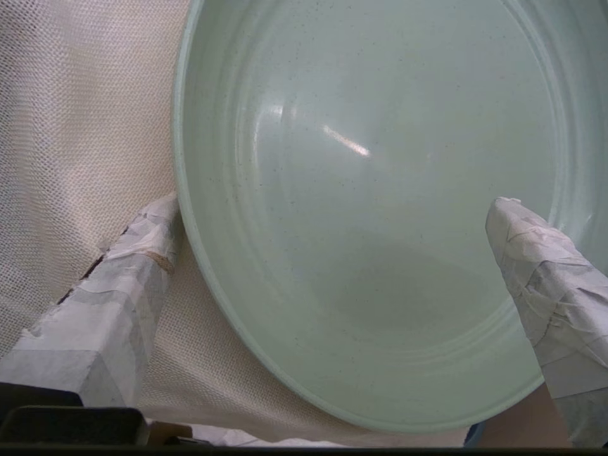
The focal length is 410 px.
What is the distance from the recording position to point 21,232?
0.367 feet

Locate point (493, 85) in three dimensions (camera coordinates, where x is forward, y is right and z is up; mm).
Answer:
(168, 77, 58)

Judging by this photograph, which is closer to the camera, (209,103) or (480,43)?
(209,103)

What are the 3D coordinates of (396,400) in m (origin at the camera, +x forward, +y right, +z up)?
(0.150, 0.034, -0.063)

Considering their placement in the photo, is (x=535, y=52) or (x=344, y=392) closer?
(x=344, y=392)

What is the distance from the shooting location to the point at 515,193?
175 millimetres

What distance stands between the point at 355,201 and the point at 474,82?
0.232ft

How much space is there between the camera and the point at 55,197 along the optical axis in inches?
4.28

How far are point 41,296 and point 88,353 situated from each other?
52 mm

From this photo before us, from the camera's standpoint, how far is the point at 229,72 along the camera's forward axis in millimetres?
127

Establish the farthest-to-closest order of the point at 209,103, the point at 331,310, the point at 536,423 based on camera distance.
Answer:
the point at 536,423, the point at 331,310, the point at 209,103

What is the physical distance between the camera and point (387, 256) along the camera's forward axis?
0.159 meters

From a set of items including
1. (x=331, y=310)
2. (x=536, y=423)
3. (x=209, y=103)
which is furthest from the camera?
(x=536, y=423)

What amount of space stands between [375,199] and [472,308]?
0.066m

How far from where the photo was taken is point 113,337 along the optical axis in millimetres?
84

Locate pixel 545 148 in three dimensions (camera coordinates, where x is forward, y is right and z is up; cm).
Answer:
(18.1, 10.6, 3.5)

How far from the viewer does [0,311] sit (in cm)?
11.6

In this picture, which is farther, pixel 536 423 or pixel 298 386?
pixel 536 423

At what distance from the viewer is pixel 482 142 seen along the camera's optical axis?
0.166m

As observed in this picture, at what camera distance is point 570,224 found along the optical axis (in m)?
0.187

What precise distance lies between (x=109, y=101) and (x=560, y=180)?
0.184 meters

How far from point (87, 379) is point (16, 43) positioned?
0.261 ft

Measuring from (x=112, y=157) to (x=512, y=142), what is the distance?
15.3cm
